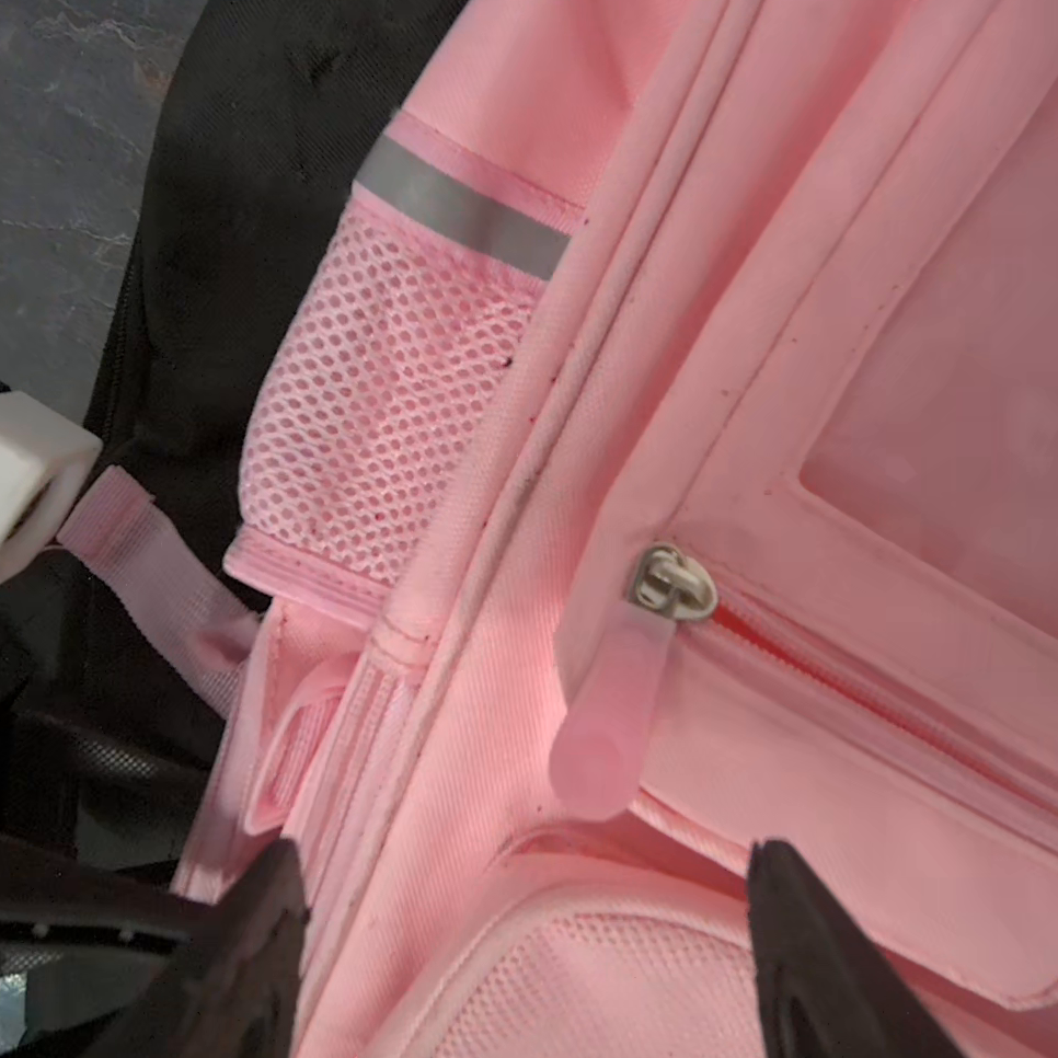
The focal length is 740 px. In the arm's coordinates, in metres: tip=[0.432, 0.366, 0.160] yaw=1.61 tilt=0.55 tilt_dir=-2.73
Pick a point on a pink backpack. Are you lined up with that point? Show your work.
Pink backpack: pixel (898, 458)
Where the gripper would land: (561, 792)
Gap right in the image ≈ 0.057 m
Gap up in the image ≈ 0.055 m
Image right, in the arm's axes = (cos(yaw), sin(yaw)) = (cos(1.61), sin(1.61)) = (-0.039, 0.999)
Image up, in the arm's axes = (-sin(yaw), cos(yaw)) = (-0.999, -0.039)
Move = gap right * image right + gap up * image up = 0.057 * (-0.039, 0.999) + 0.055 * (-0.999, -0.039) = (-0.057, 0.055) m
Goal = tip + move = (0.432, 0.366) + (-0.057, 0.055) = (0.375, 0.421) m
Distance to move = sqrt((-0.057)^2 + 0.055^2) = 0.079 m
Lined up (within 0.02 m)? 0.079 >= 0.02, so no
